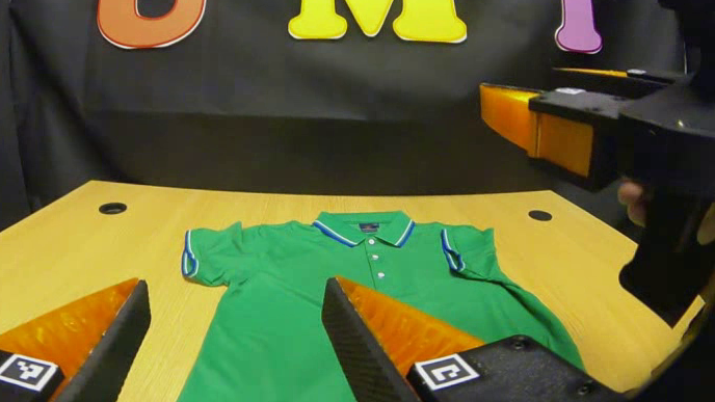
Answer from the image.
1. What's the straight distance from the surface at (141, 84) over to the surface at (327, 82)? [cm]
37.5 cm
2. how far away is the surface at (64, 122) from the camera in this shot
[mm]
522 mm
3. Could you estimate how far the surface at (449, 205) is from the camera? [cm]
70.0 cm
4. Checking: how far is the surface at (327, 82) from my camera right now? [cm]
57.7 cm
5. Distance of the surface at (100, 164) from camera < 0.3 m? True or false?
false
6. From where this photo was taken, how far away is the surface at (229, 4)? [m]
0.487 m
